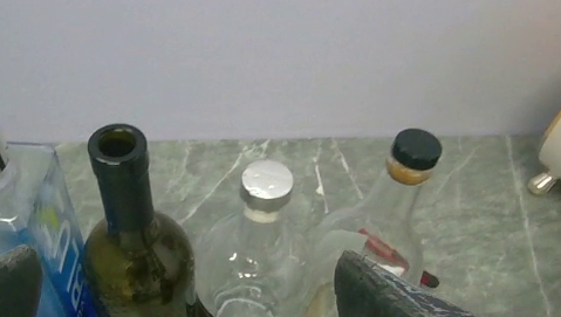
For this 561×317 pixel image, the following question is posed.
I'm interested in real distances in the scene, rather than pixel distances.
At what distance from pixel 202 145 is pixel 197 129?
22 millimetres

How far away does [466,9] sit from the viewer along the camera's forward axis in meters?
0.596

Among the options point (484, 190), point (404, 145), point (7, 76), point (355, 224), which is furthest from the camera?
point (484, 190)

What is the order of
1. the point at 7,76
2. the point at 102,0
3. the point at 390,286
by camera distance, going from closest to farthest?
the point at 390,286 → the point at 102,0 → the point at 7,76

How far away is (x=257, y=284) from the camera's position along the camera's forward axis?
37.0 centimetres

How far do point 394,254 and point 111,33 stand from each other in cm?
37.5

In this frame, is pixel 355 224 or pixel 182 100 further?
pixel 182 100

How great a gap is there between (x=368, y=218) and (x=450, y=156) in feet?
1.191

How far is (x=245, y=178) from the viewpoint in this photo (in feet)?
1.033

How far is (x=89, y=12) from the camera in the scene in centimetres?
52.3

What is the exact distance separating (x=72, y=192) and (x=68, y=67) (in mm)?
146

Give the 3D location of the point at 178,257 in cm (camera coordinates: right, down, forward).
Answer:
(-6.5, 6.4, 31.5)

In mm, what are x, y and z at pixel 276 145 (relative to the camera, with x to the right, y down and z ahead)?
(-7, -16, 670)

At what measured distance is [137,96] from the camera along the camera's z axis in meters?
0.605

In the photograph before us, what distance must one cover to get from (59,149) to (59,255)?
1.274 feet

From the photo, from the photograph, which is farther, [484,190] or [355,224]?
[484,190]

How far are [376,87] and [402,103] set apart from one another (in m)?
0.047

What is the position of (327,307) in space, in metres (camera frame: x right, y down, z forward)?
(0.039, 0.128, 0.436)

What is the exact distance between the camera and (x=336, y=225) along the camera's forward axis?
0.395 m

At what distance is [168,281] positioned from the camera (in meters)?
0.308

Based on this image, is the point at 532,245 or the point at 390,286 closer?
the point at 390,286

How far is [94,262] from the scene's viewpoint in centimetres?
29.4

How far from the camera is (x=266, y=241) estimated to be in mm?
346
